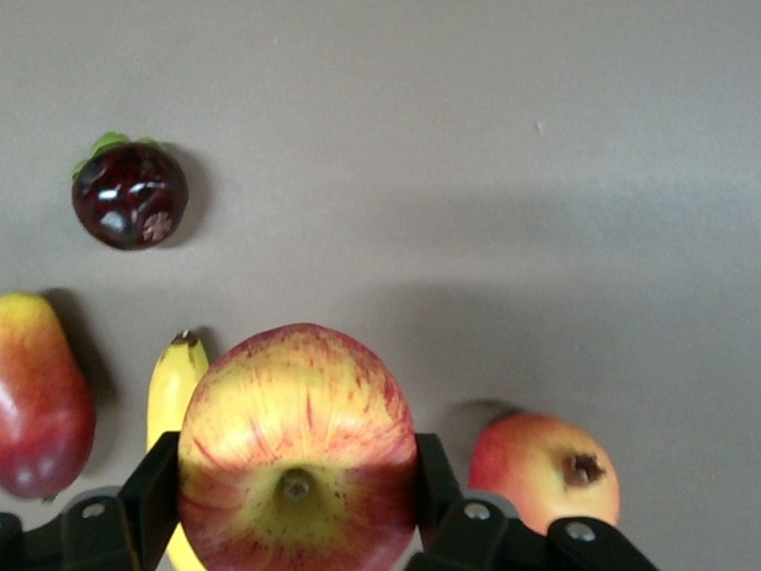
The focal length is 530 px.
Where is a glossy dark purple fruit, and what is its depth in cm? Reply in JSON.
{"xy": [130, 191], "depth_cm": 27.2}
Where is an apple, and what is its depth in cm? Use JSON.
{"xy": [296, 498], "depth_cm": 13.6}
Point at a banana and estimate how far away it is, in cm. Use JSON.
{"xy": [181, 365], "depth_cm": 30.1}
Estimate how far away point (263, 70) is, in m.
0.310
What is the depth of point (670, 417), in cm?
32.2
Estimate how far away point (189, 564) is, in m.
0.306
